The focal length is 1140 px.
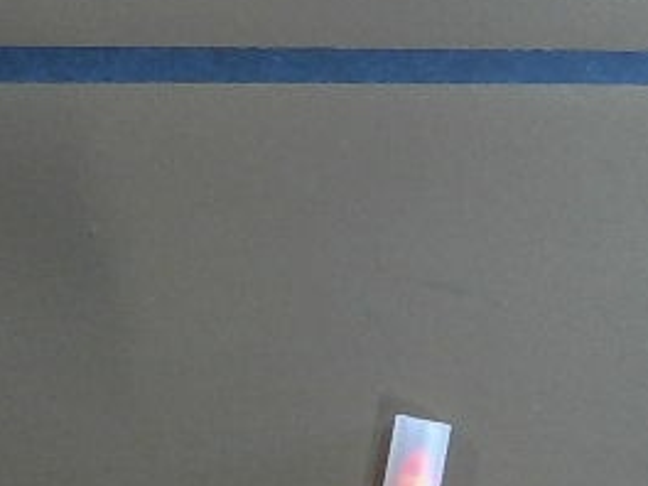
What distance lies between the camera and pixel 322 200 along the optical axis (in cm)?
32.0

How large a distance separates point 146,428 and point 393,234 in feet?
0.28

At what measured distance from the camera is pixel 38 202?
314mm

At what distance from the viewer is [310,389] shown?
316mm

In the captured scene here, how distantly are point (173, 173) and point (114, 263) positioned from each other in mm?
30

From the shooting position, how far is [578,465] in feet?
1.05

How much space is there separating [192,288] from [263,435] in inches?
1.77

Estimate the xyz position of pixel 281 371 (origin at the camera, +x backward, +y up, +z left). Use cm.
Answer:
(-31.5, -3.6, 1.2)

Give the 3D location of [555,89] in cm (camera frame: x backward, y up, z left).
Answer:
(-32.9, 4.4, -6.7)

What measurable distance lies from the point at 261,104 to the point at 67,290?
0.07 metres

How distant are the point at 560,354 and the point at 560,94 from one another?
0.246 feet

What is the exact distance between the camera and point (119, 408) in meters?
0.31

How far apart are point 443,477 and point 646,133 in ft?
0.38

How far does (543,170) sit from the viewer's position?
0.33m

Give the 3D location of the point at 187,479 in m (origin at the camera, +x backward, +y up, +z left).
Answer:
(-0.311, -0.065, 0.037)

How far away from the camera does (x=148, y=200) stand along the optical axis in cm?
31.7

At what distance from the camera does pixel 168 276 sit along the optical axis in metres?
0.32

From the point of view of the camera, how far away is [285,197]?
0.32m
